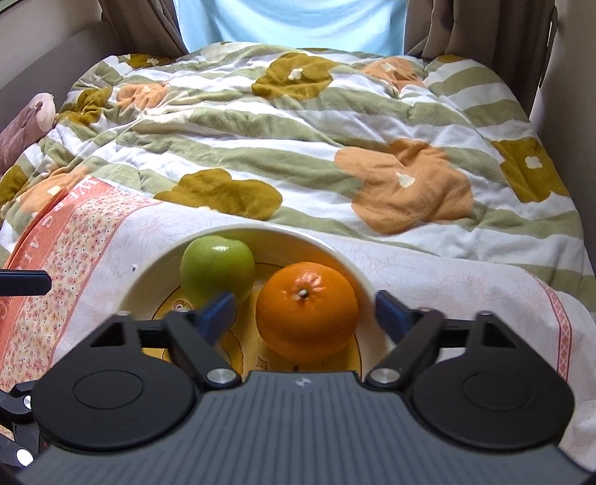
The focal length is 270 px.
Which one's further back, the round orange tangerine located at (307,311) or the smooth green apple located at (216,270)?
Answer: The farther one is the smooth green apple.
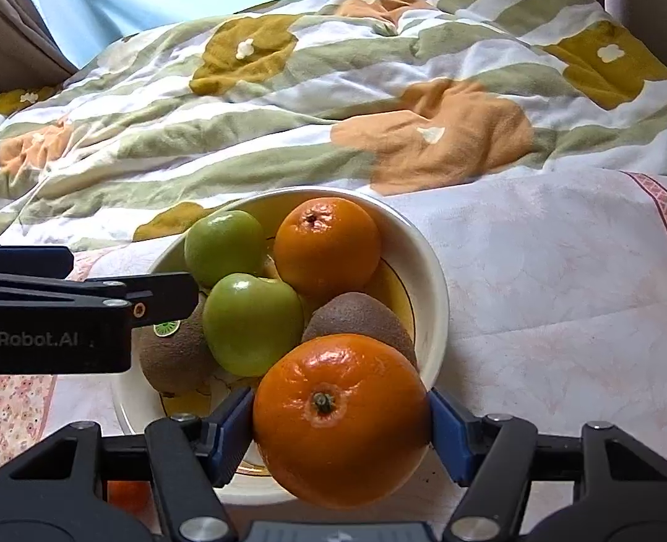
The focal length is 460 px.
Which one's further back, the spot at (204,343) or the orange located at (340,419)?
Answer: The farther one is the spot at (204,343).
